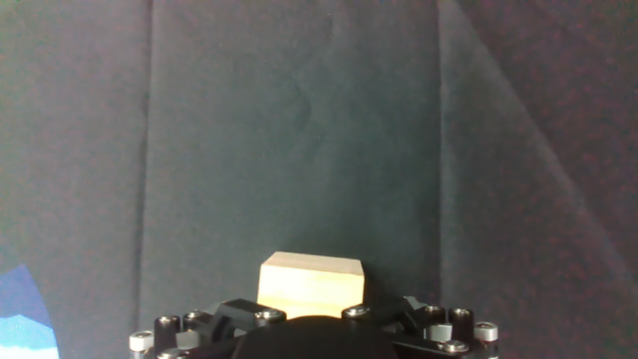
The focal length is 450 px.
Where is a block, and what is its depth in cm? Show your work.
Location: (311, 284)
Endpoints: (259, 282), (363, 293)
Span in the image = √((363 - 259)² + (293 - 282)²) = 105 px
True span ≈ 6.1 cm
Distance = focal length · true span / span in the image = 450 · 6.1 / 105 = 26.1 cm
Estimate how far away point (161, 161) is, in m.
0.328
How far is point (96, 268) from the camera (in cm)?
32.6
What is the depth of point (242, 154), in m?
0.327
